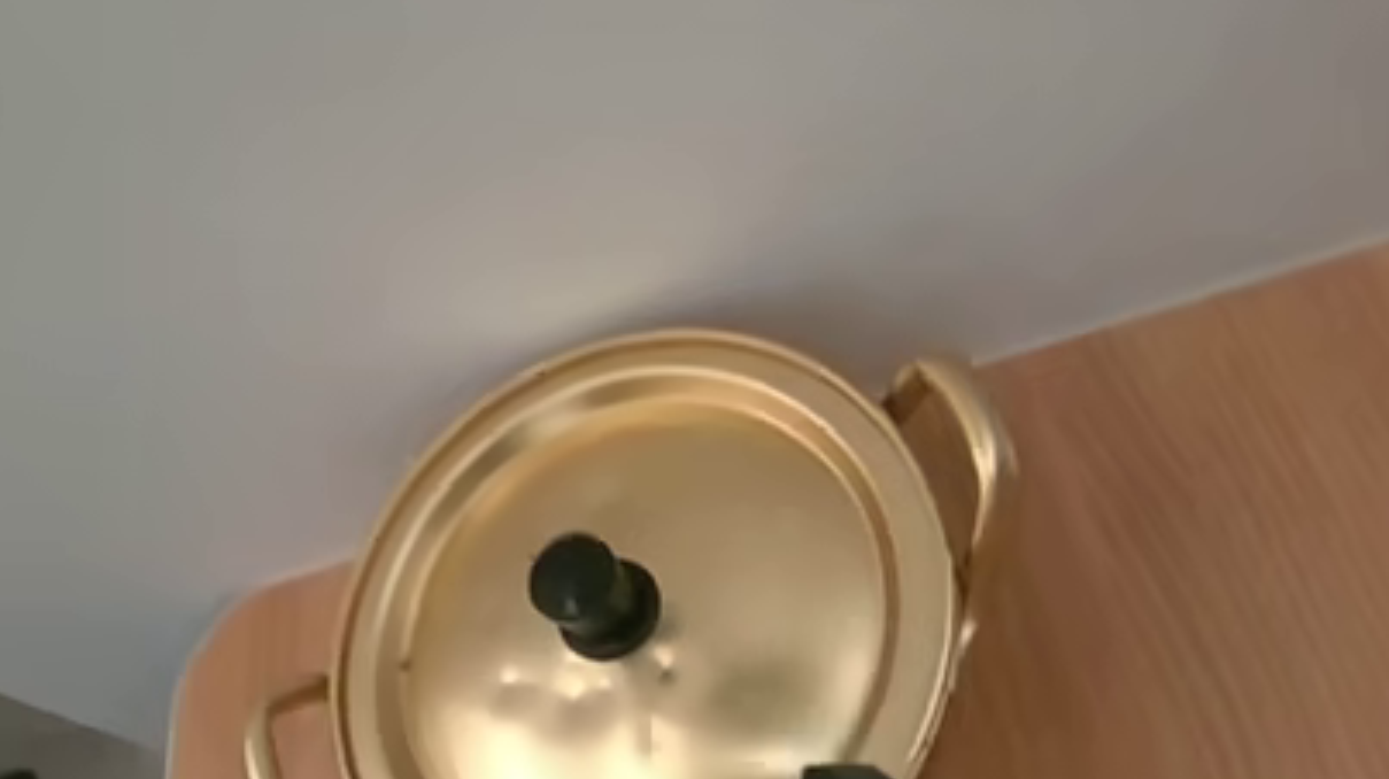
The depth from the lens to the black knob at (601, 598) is 321 mm.
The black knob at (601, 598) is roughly 24 mm across.
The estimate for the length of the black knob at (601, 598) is 34 mm.
